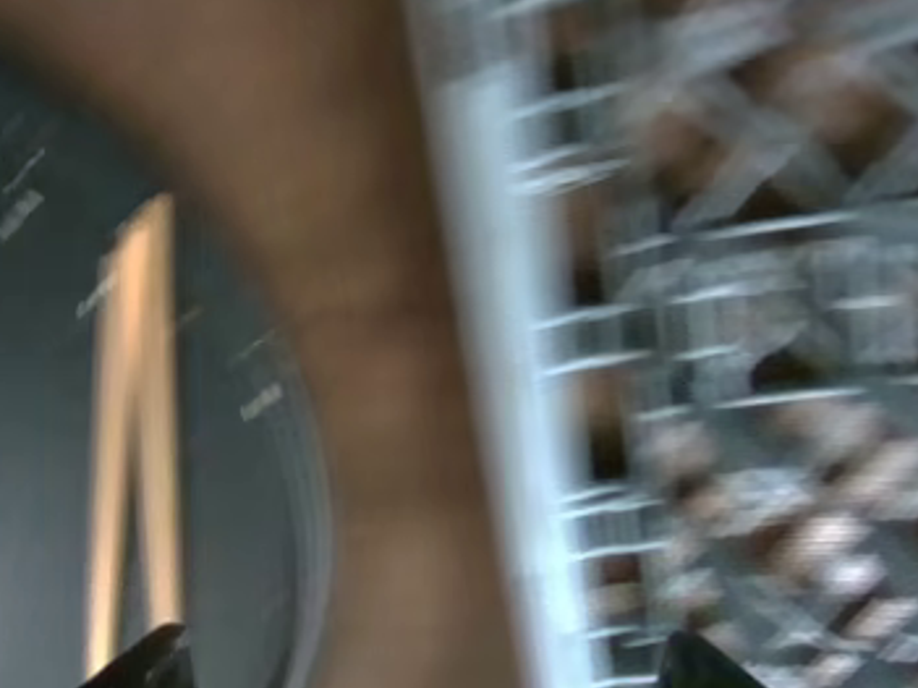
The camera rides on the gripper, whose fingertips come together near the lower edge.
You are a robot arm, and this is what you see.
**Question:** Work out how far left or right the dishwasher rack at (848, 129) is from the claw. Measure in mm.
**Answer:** right by 134 mm

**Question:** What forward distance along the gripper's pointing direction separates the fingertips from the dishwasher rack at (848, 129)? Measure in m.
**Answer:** about 0.20 m

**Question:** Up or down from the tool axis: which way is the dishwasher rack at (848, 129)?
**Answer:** up

